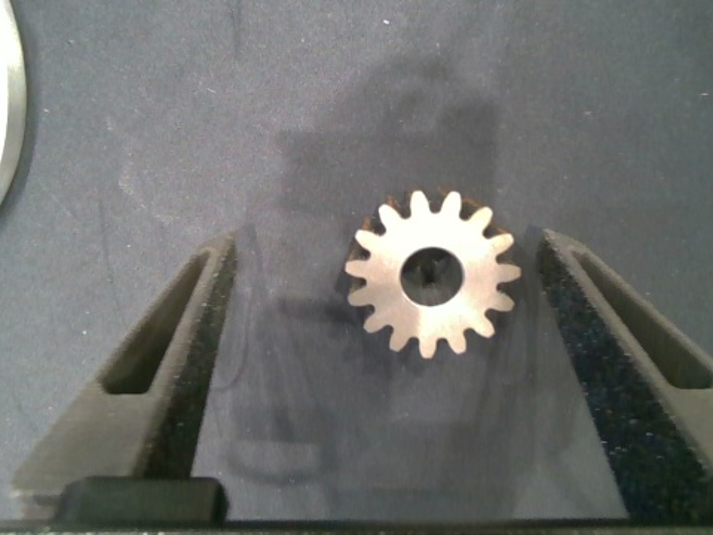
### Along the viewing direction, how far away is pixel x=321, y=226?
about 14.1 cm

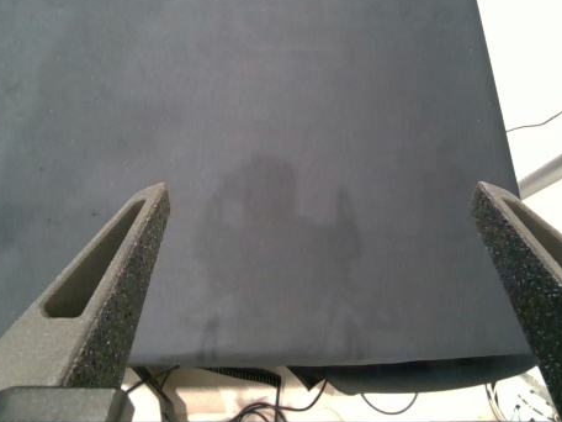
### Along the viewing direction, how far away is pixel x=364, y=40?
about 39.6 cm

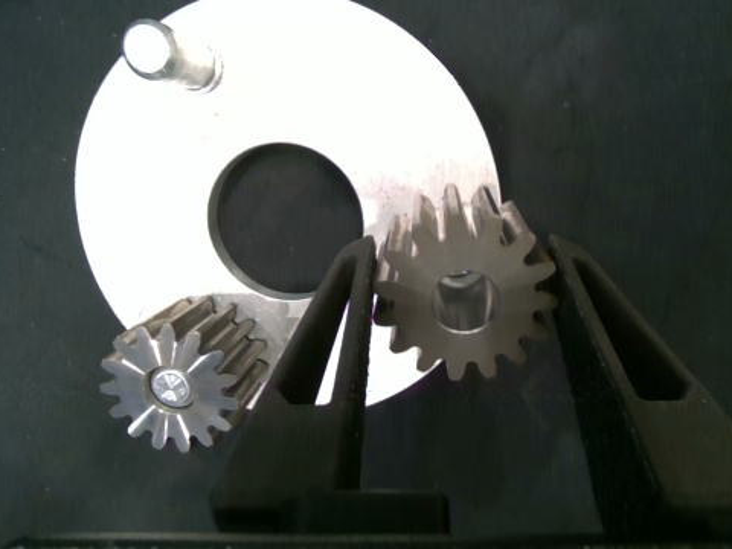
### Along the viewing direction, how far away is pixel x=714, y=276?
about 15.2 cm

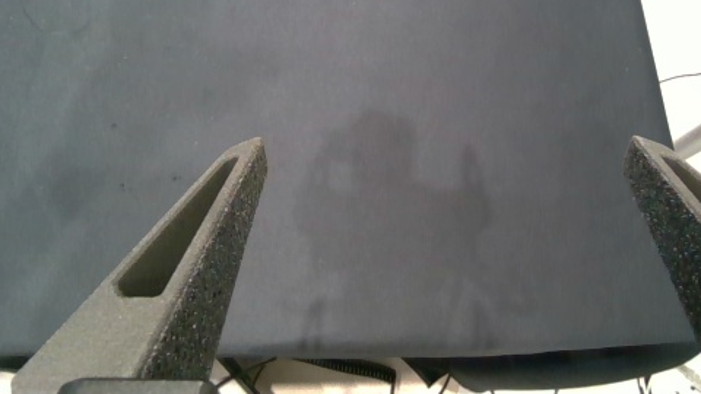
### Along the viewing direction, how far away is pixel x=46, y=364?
about 7.3 cm

